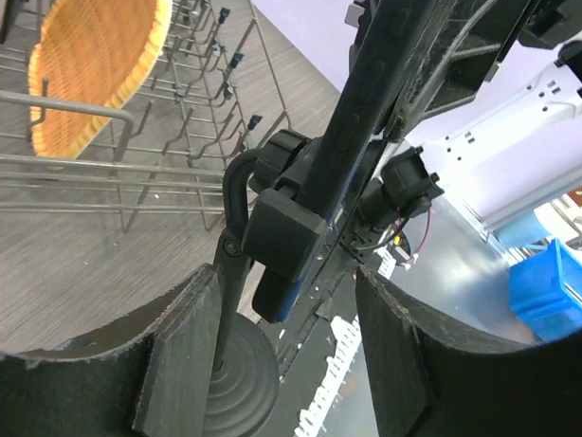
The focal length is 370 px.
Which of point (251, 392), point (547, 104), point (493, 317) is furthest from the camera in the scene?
point (493, 317)

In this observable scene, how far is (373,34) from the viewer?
8.8 cm

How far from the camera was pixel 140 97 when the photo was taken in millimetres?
503

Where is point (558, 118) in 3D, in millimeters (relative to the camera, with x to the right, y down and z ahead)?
(314, -117, 428)

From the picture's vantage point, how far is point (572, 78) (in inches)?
16.16

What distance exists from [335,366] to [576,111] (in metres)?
0.413

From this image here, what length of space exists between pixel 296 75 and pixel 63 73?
0.466m

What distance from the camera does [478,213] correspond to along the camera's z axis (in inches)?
33.59

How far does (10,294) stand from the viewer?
0.324m

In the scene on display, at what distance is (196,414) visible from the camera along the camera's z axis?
4.23 inches

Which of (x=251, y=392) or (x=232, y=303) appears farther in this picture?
(x=251, y=392)

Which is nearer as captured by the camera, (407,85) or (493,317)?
(407,85)

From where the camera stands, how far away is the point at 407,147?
2.647 feet

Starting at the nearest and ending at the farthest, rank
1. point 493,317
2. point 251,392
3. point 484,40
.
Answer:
point 484,40 < point 251,392 < point 493,317

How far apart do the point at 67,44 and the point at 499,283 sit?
0.831 meters

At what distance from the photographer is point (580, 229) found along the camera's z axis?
81.4cm

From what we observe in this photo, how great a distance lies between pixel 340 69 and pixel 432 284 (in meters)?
0.490

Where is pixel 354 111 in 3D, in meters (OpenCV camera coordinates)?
(0.017, -0.028, 0.097)

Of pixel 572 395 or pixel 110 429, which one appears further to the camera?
pixel 110 429

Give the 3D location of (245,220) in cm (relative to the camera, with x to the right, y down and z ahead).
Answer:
(-2.3, 0.1, 18.5)

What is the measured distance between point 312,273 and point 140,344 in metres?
0.449

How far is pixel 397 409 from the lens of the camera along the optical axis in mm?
89
